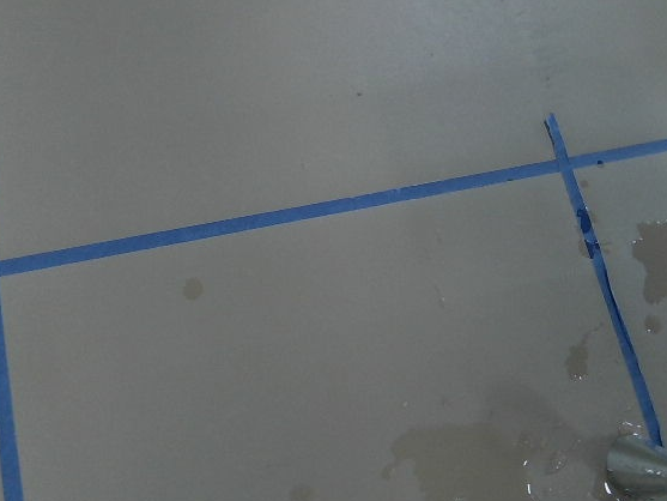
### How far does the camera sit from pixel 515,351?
approx. 15.1 in

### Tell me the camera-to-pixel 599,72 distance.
approx. 17.5 in

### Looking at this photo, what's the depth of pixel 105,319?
approx. 13.6 in

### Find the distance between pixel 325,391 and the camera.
approx. 14.1 in

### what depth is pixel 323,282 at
approx. 14.7 in

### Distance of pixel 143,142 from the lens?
approx. 14.7 in

